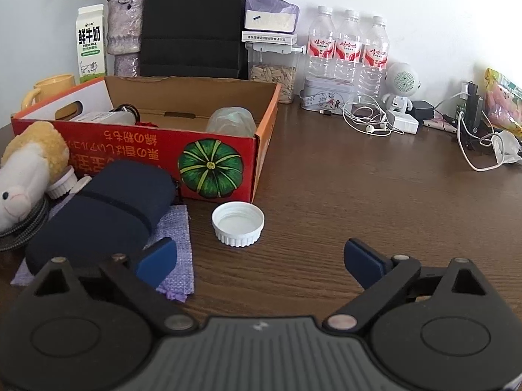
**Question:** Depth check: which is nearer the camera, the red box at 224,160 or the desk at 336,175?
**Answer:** The red box.

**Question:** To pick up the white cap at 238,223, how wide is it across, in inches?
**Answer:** ~1.6 in.

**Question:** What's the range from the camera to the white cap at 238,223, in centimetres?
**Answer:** ~21.8 cm.

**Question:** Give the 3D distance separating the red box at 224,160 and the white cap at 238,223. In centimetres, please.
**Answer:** ~5.4 cm.

